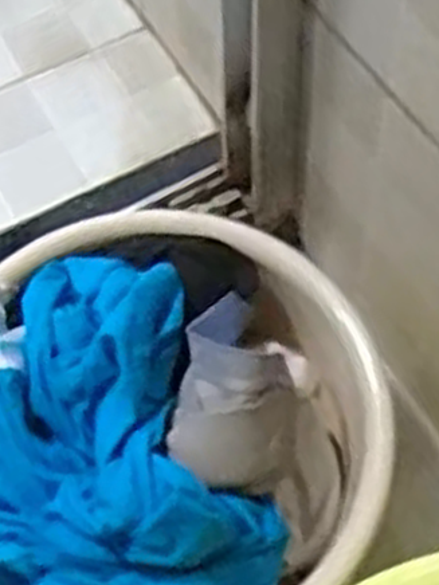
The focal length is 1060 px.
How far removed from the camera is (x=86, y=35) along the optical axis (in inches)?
39.82

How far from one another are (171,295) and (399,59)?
0.22 meters

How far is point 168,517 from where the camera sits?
25.30 inches

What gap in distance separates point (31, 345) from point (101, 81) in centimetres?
38.0

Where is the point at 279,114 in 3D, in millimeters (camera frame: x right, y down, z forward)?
(46, -134, 795)

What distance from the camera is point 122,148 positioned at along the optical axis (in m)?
1.01

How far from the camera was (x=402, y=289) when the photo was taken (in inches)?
30.22

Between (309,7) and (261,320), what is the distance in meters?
0.28

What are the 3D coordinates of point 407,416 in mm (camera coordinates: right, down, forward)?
(145, 94, 851)

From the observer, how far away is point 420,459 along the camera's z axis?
0.86m

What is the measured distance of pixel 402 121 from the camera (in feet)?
2.15

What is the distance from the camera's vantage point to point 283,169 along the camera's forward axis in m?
0.84

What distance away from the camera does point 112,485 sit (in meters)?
0.67

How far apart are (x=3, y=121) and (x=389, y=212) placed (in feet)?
1.36

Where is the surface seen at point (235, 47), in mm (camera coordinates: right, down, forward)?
(12, -183, 783)

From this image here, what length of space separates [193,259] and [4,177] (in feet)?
0.92

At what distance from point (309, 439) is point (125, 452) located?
14.1 centimetres

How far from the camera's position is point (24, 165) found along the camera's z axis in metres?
0.98
